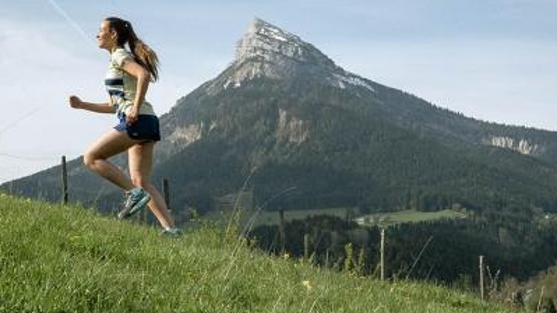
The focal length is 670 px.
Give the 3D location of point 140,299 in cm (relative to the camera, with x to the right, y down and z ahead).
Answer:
(-97, 100, 467)

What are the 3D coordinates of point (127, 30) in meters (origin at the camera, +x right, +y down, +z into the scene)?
(-2.03, -1.70, 9.12)

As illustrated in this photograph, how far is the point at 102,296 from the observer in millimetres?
4507

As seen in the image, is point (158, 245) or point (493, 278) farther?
point (493, 278)

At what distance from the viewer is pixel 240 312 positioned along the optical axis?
4893mm

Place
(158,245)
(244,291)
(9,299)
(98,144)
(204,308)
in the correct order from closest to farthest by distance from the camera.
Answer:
(9,299) < (204,308) < (244,291) < (158,245) < (98,144)

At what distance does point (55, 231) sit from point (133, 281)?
1.73 meters

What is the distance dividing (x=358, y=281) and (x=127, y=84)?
439 centimetres

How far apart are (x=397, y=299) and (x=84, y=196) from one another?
7.34 m

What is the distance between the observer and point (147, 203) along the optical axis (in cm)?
927

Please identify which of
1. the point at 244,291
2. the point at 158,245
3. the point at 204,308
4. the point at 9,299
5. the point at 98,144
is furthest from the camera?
the point at 98,144

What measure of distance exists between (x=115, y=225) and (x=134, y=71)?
6.54 feet

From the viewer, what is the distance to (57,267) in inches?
194

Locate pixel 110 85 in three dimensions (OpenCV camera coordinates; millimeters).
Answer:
(-2255, -945, 9074)

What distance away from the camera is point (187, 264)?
6.31 m

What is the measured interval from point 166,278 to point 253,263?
296 cm

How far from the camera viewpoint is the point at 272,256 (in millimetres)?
10930

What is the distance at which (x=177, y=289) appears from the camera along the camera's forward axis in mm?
5096

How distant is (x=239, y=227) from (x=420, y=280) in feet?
18.2

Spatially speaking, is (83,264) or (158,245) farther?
(158,245)

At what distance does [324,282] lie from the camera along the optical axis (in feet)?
26.6

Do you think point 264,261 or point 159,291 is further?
point 264,261

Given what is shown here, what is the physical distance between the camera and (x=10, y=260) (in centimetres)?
485
